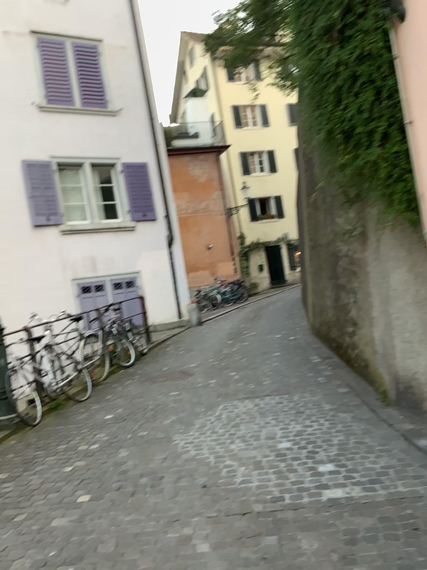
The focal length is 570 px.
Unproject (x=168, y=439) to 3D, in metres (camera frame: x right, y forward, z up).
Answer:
(-0.38, 4.81, -1.31)

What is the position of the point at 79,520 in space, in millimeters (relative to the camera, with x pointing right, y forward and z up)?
(-818, 3460, -1438)

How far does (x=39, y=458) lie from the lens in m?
4.77

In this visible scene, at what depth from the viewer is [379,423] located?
4523mm

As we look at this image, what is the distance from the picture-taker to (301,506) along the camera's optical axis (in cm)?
328

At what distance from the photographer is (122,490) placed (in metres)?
3.84

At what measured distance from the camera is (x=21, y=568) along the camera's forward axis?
296 cm

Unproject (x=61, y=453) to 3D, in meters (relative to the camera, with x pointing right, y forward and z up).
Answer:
(-1.30, 4.83, -1.43)

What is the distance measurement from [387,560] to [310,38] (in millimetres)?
3658

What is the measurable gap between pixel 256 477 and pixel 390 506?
0.94 m

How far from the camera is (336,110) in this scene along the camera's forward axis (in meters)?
4.50

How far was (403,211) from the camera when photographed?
4.26m

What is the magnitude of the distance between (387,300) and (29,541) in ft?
10.6

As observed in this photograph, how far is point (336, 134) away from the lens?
4.61m

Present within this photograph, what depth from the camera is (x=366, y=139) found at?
4.46 metres
